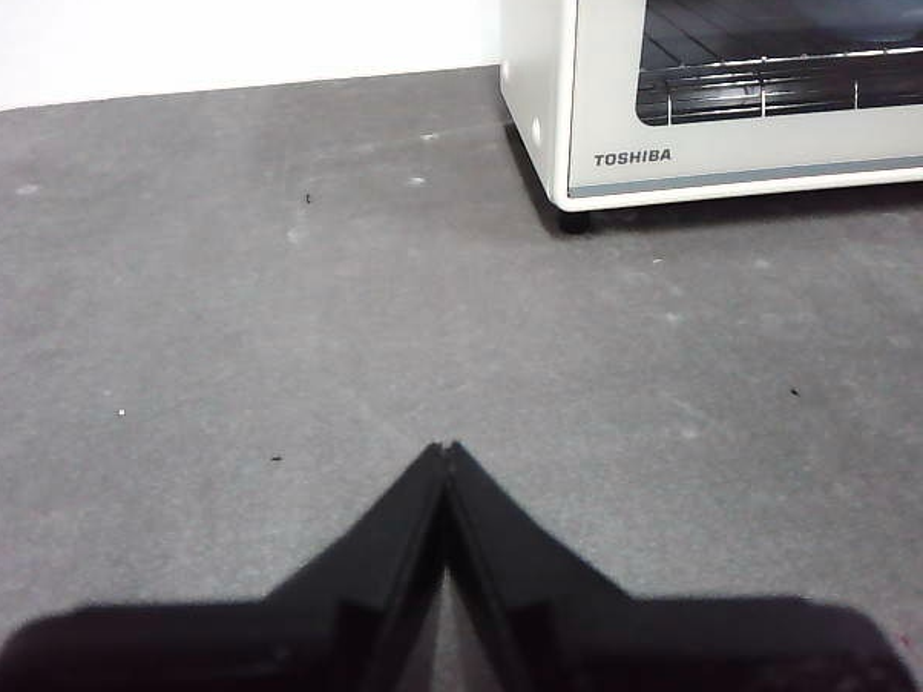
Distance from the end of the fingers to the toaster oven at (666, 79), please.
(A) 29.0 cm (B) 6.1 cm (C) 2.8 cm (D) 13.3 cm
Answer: A
